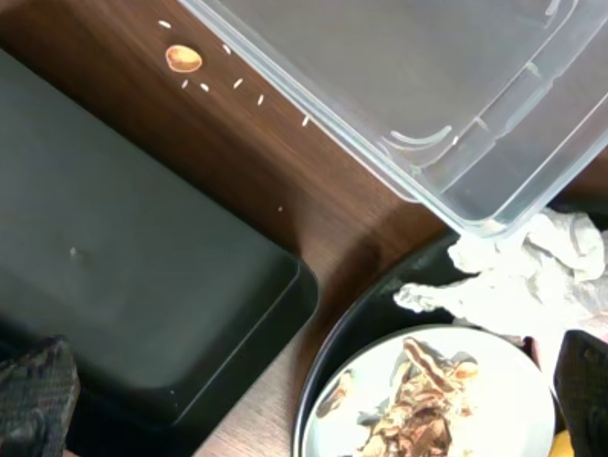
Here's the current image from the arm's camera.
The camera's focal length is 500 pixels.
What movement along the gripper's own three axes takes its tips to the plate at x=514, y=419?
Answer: 144 mm right / 247 mm down / 182 mm forward
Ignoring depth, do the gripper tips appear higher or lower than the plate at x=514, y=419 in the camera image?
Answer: higher
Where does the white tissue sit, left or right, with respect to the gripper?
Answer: right
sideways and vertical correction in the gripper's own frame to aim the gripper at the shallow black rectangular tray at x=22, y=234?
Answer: 190 mm left / 94 mm down
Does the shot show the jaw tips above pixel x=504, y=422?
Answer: yes
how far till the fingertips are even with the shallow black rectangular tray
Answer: 195 mm
